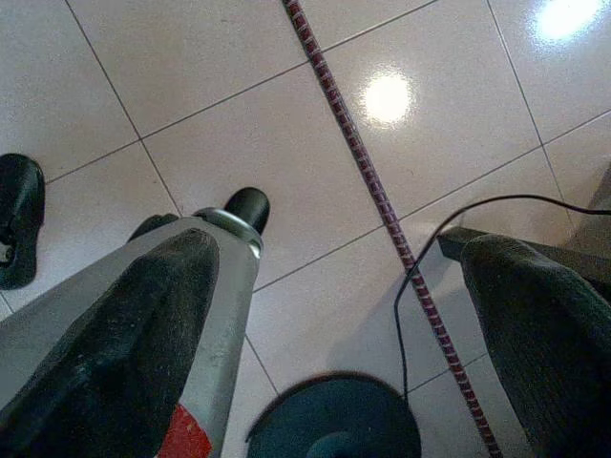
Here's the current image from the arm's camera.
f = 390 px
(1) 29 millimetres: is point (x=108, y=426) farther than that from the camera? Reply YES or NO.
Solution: YES
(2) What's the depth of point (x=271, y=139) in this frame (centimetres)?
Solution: Its depth is about 62.9 centimetres.
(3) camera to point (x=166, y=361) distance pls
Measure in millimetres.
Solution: Close to 71 millimetres.
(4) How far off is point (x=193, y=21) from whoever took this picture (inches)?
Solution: That's 23.3 inches.
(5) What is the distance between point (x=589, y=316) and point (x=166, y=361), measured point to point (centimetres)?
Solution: I'd say 7.4 centimetres.
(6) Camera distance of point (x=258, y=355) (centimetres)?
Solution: Close to 68.2 centimetres.
